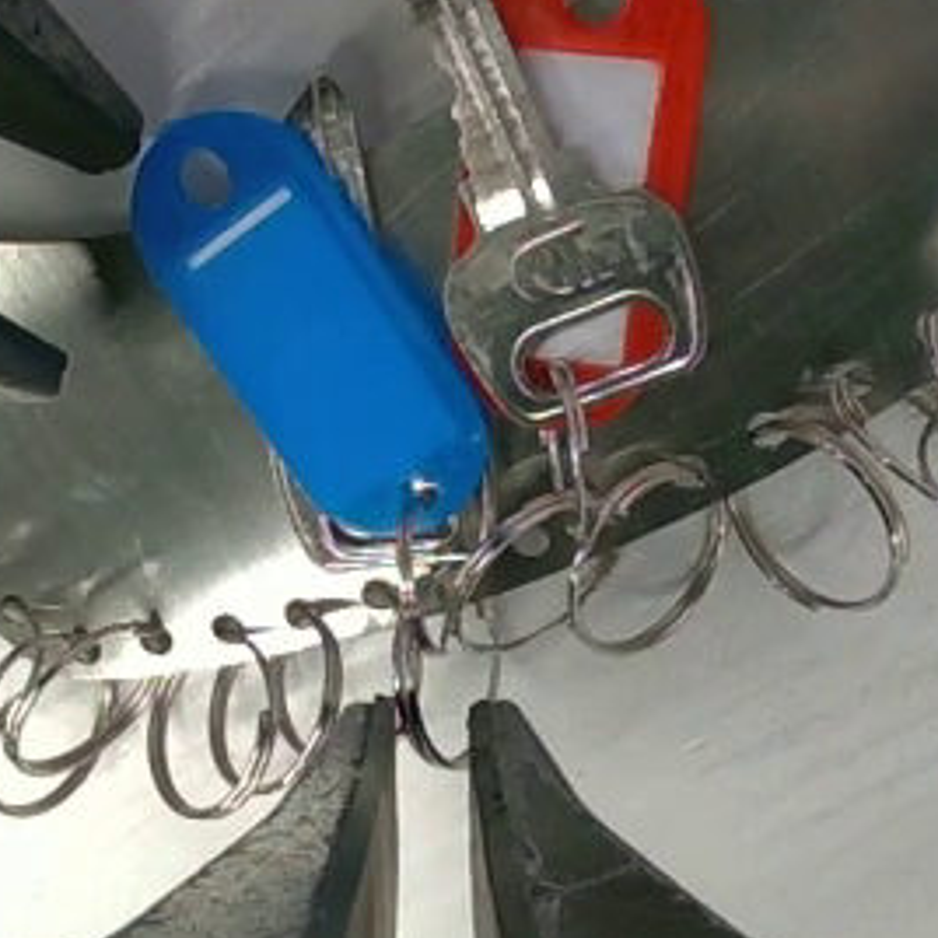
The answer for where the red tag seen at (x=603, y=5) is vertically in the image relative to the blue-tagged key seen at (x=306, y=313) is up.
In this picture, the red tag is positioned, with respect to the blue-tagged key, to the right.
